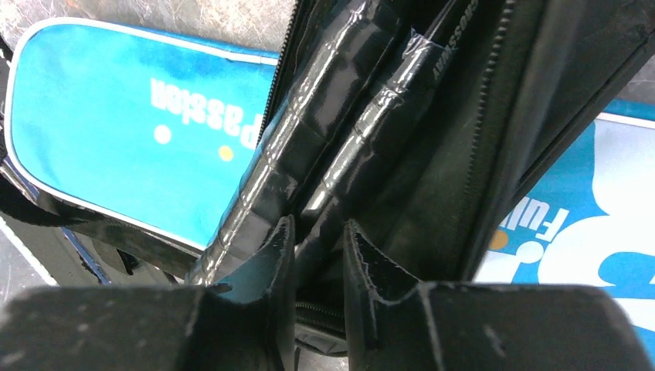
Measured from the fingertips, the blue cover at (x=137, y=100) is 12.3 centimetres away.
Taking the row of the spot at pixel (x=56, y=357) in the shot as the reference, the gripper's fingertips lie above it.
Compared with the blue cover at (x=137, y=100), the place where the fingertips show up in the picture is lower.
